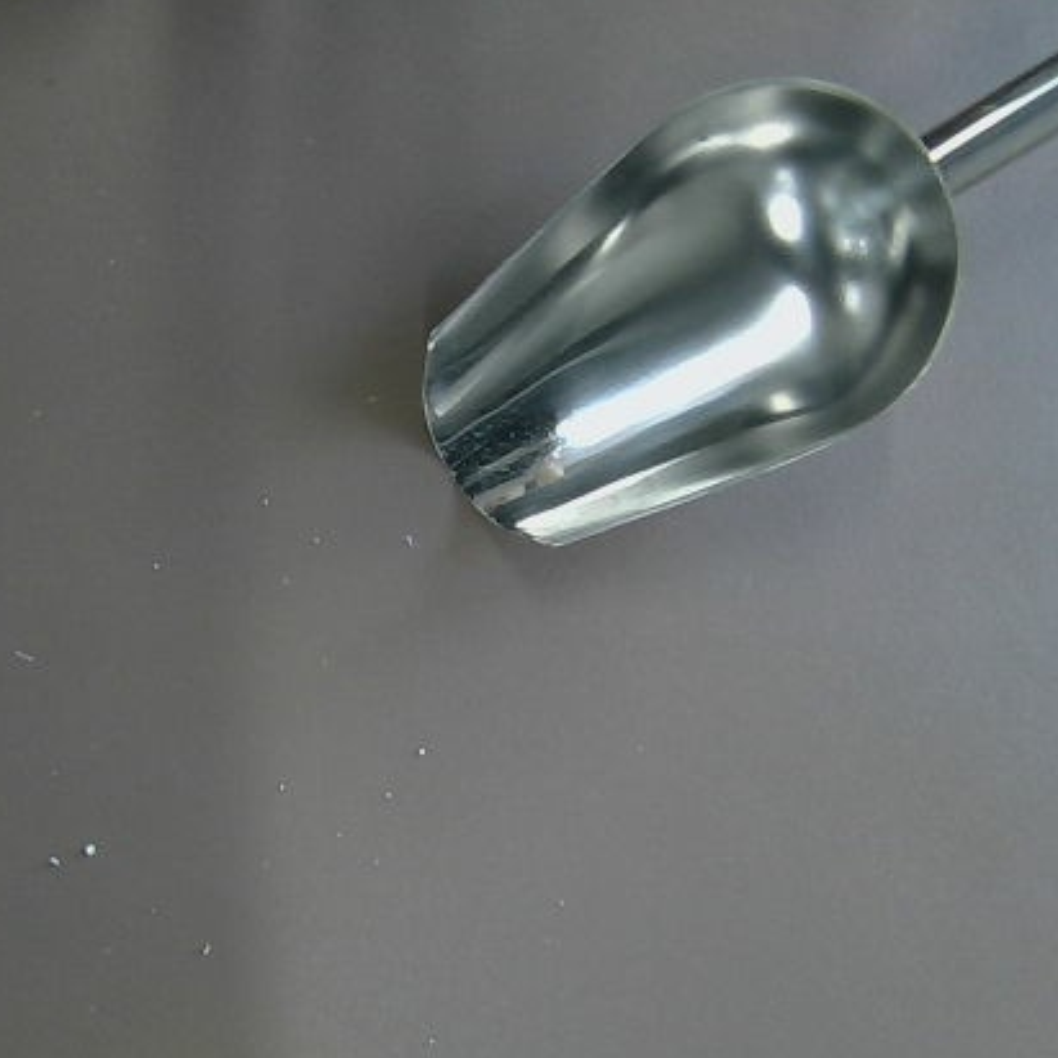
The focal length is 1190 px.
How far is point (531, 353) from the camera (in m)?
0.33
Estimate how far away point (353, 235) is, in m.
0.35
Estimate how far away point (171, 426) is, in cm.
35.0
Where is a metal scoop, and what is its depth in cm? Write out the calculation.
Pixel: (701, 346)
Edge pixels: (731, 88), (939, 337)
Apparent size = sqrt((939 - 731)^2 + (337 - 88)^2) = 324 px
Physical size ≈ 8.5 cm
Depth = focal length * physical size / apparent size = 1190 * 8.5 / 324 = 31.2 cm
